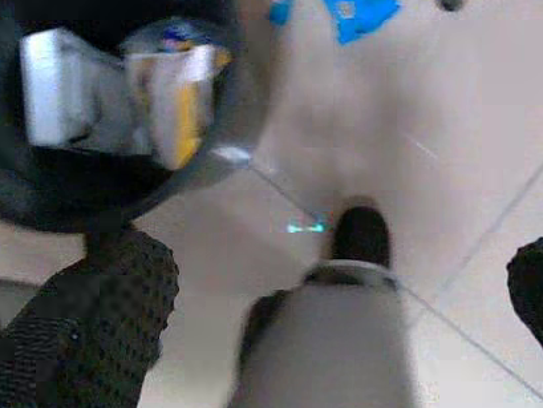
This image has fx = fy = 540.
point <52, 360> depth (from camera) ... 2.5 inches
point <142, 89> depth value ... 21.0 inches
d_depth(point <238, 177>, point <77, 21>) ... 3.3 inches
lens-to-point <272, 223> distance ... 24.4 inches
